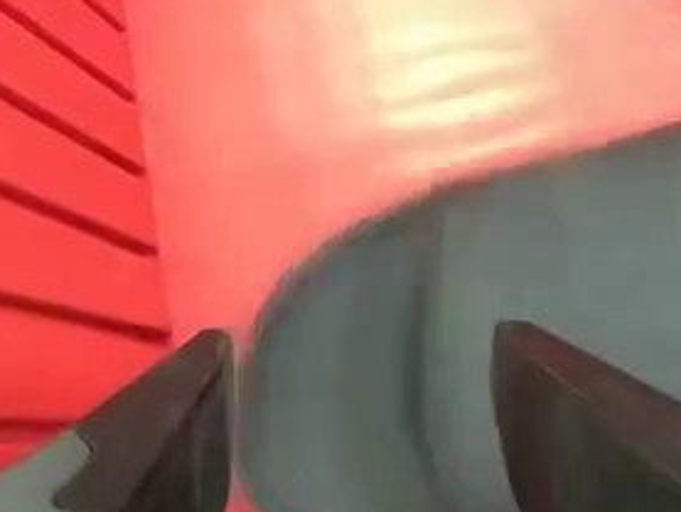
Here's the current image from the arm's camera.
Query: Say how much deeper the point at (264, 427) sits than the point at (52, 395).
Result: 4.4 centimeters.
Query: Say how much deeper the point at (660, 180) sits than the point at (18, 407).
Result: 4.6 centimeters.
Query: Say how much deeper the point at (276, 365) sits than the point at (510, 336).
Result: 14.6 centimeters.
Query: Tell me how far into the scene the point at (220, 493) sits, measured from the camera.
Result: 9.4 centimeters.
